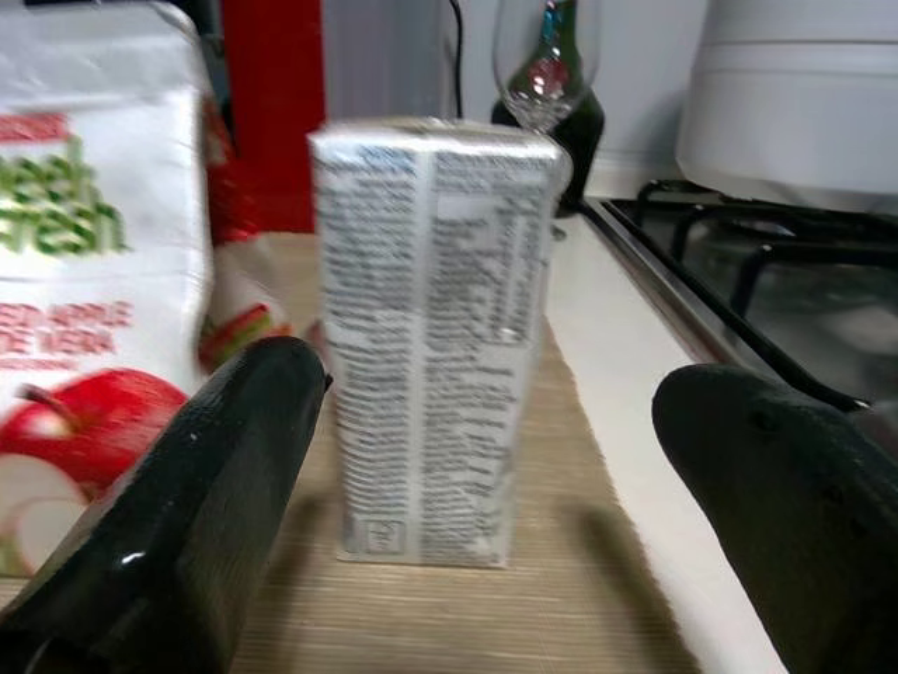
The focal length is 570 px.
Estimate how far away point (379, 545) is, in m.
0.131
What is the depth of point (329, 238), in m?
0.105
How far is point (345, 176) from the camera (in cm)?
10.1
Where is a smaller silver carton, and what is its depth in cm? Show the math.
Pixel: (428, 337)
Edge pixels: (329, 342), (538, 342)
Apparent size = 538 - 329 = 209 px
True size ≈ 4.2 cm
Depth = focal length * true size / apparent size = 570 * 4.2 / 209 = 11.5 cm
